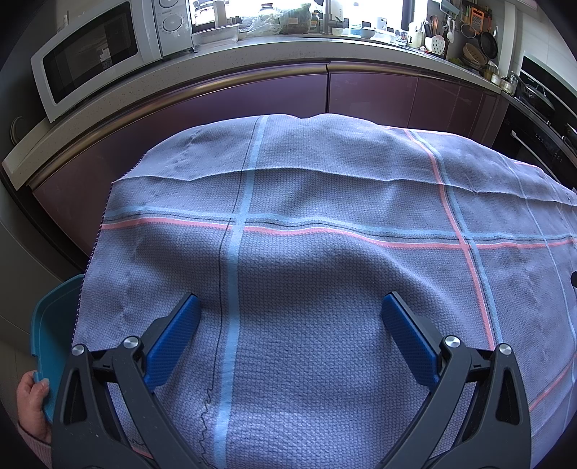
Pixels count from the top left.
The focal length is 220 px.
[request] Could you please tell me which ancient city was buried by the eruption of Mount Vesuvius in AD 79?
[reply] Pompeii was buried by that eruption, along with nearby towns such as Herculaneum.
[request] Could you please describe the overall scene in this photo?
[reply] A large blue-grey cloth with light blue and pink stripes is spread out in a kitchen, filling most of the view. Behind it, a curved counter with purple cupboards holds a white microwave and various kitchen items, with utensils hanging at the upper right. Two dark gripper fingers with blue pads reach in from the bottom, and part of a person's hand is visible at the lower left beside a teal object.
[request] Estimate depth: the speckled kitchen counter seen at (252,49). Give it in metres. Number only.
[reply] 0.288
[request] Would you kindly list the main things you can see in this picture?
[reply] There is a striped blue-grey cloth, a white microwave, a curved counter with purple cupboards, hanging utensils, a teal object, part of a hand and two gripper fingers with blue pads.
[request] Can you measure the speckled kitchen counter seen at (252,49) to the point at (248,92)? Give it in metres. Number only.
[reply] 0.089
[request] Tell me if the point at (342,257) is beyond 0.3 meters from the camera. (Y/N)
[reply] N
